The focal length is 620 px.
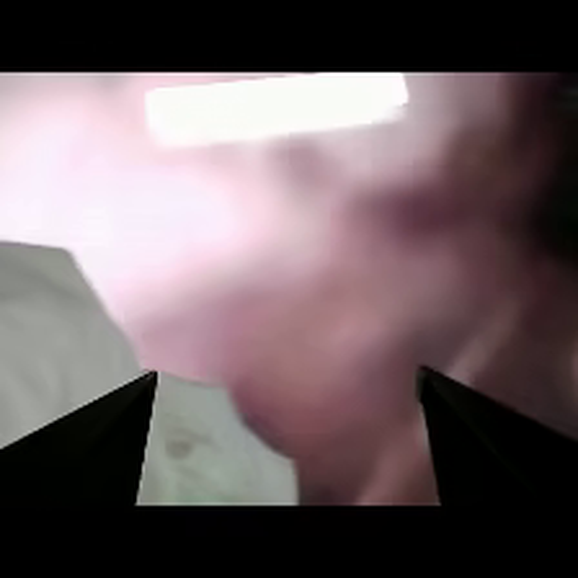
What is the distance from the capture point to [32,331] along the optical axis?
39.8 centimetres

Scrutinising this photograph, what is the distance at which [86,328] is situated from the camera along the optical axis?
407 millimetres

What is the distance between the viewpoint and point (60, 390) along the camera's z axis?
0.401 metres

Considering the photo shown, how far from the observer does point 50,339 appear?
0.401 meters

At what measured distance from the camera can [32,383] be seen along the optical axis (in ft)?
1.303

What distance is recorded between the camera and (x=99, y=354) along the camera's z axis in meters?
0.407

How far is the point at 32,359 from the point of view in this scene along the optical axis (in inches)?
15.66

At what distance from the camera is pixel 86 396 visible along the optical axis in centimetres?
40.2

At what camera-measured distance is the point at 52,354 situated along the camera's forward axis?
1.315 ft
